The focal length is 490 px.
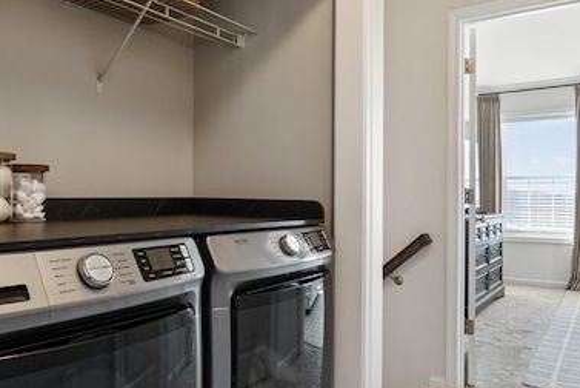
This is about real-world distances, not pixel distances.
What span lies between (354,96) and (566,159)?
5331 mm

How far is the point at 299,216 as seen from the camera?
1.82m

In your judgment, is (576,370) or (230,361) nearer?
(230,361)

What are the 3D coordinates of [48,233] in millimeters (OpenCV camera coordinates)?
(-502, 82, 1001)

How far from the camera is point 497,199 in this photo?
248 inches

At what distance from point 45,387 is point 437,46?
258 centimetres

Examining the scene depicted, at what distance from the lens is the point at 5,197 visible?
1309 mm

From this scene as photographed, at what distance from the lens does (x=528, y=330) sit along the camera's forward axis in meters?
4.04

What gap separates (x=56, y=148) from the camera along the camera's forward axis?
1.66 m

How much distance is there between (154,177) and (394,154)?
1465 millimetres

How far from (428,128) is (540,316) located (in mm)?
2721

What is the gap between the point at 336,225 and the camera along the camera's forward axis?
5.81 ft

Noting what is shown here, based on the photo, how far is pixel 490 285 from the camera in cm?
487

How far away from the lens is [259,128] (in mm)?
1977

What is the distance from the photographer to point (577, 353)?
11.2 feet

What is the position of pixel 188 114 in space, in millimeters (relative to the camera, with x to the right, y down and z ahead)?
(-449, -346, 2156)

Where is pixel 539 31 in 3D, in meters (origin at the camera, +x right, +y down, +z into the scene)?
(2.06, -1.34, 4.22)

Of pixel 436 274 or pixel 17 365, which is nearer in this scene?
pixel 17 365

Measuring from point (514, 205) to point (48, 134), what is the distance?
6024 millimetres

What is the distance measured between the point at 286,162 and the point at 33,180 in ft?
2.95

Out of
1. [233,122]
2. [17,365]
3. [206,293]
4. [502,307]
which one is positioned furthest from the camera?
[502,307]

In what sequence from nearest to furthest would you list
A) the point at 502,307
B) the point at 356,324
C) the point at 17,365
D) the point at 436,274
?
the point at 17,365 → the point at 356,324 → the point at 436,274 → the point at 502,307
